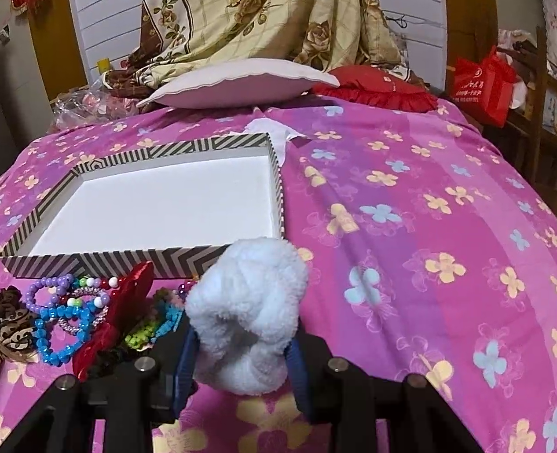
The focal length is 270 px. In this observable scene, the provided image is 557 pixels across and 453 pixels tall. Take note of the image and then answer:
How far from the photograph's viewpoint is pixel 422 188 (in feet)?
1.06

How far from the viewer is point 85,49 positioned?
88.2 centimetres

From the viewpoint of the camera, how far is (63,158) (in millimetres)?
481

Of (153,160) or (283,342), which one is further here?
(153,160)

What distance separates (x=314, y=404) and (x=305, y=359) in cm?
1.9

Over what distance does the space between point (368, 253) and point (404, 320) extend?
0.204 ft

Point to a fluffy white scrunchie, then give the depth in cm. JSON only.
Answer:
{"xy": [250, 317], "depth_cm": 8.9}

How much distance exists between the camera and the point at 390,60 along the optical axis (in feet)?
2.80

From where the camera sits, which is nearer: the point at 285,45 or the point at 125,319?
the point at 125,319

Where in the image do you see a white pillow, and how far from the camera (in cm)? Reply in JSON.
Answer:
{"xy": [241, 83], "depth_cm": 50.5}

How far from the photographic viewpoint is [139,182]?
34.8 centimetres

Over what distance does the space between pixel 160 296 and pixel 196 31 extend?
105.8cm

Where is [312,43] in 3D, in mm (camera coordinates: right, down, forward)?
(146, -655, 802)

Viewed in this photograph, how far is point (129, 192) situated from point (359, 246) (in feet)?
0.99

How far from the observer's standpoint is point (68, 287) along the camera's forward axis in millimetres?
188

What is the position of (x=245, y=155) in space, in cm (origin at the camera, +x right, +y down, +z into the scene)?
(-4.6, -10.4, 38.2)

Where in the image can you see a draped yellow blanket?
[263,0]

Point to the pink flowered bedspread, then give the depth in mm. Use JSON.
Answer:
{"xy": [426, 229], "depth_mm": 262}

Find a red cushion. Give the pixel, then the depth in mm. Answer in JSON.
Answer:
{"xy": [377, 90], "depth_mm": 589}

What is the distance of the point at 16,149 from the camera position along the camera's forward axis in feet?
3.06

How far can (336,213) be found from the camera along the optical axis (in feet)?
0.82
